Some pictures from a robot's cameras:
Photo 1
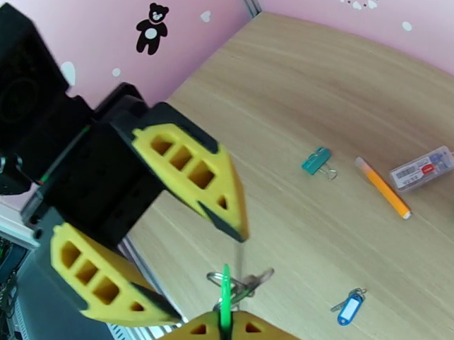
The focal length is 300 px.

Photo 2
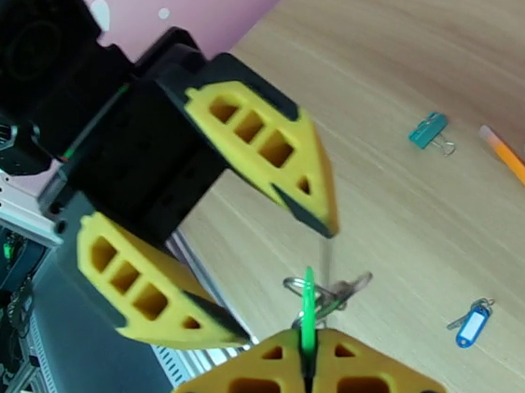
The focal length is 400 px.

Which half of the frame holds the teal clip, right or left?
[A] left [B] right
B
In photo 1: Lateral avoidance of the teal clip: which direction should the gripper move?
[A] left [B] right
A
